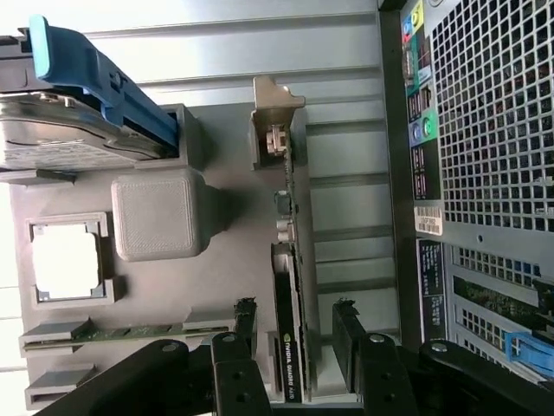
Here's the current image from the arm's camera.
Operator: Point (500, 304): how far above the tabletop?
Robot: 7.3 centimetres
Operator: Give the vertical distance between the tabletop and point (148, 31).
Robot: 0.0 centimetres
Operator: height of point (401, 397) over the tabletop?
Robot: 18.2 centimetres
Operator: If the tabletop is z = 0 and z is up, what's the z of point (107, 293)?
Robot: 2.0 centimetres
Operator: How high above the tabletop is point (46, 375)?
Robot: 1.8 centimetres
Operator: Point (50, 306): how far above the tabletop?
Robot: 2.1 centimetres
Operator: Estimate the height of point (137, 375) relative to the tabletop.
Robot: 17.2 centimetres
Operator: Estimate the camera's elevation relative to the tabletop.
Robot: 25.6 centimetres
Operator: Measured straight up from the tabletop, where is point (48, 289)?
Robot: 2.3 centimetres
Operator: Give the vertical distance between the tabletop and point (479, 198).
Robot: 8.7 centimetres
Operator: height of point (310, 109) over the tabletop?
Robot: 0.0 centimetres
